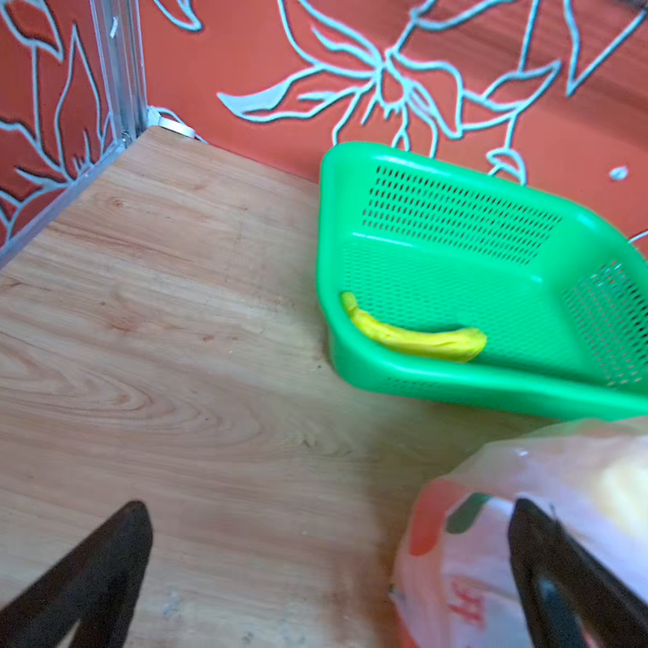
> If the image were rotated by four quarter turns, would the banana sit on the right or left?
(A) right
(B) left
A
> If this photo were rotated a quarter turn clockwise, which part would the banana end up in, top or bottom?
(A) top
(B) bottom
B
